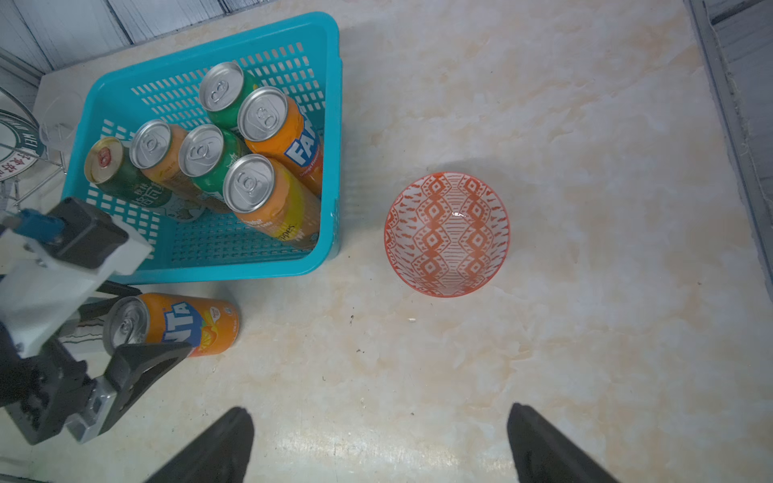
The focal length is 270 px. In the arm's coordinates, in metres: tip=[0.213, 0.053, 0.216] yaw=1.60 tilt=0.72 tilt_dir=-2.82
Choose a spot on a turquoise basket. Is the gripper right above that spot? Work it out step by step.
Turquoise basket: pixel (210, 248)
Going straight down, the gripper lands at: (430, 350)
Error right in the image: about -0.307 m
Error up in the image: about 0.120 m
Image right, in the arm's axes = (cos(yaw), sin(yaw)) = (cos(1.60), sin(1.60)) = (-0.029, 1.000)
Image up, in the arm's axes = (-sin(yaw), cos(yaw)) = (-1.000, -0.029)
Move = error right * image right + error up * image up = -0.307 * (-0.029, 1.000) + 0.120 * (-1.000, -0.029) = (-0.111, -0.310) m
Goal = tip + move = (0.213, 0.053) + (-0.111, -0.310) = (0.102, -0.257) m
Length of the move = sqrt((-0.111)^2 + (-0.310)^2) = 0.329 m
Lined up (within 0.02 m)? 0.329 >= 0.02, so no
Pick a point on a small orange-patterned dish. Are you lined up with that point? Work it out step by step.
Small orange-patterned dish: pixel (447, 230)
Going straight down, the gripper lands at: (430, 350)
Error right in the image: about 0.023 m
Error up in the image: about 0.119 m
Image right, in the arm's axes = (cos(yaw), sin(yaw)) = (cos(1.60), sin(1.60)) = (-0.029, 1.000)
Image up, in the arm's axes = (-sin(yaw), cos(yaw)) = (-1.000, -0.029)
Move = error right * image right + error up * image up = 0.023 * (-0.029, 1.000) + 0.119 * (-1.000, -0.029) = (-0.120, 0.020) m
Goal = tip + move = (0.213, 0.053) + (-0.120, 0.020) = (0.093, 0.073) m
Length of the move = sqrt((-0.120)^2 + 0.020^2) = 0.122 m
Lined up (within 0.02 m)? 0.122 >= 0.02, so no
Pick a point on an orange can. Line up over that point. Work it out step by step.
Orange can: pixel (149, 317)
Going straight down, the gripper lands at: (430, 350)
Error right in the image: about -0.243 m
Error up in the image: about 0.029 m
Image right, in the arm's axes = (cos(yaw), sin(yaw)) = (cos(1.60), sin(1.60)) = (-0.029, 1.000)
Image up, in the arm's axes = (-sin(yaw), cos(yaw)) = (-1.000, -0.029)
Move = error right * image right + error up * image up = -0.243 * (-0.029, 1.000) + 0.029 * (-1.000, -0.029) = (-0.022, -0.244) m
Goal = tip + move = (0.213, 0.053) + (-0.022, -0.244) = (0.191, -0.191) m
Length of the move = sqrt((-0.022)^2 + (-0.244)^2) = 0.245 m
Lined up already (within 0.02 m)? 0.245 >= 0.02, so no
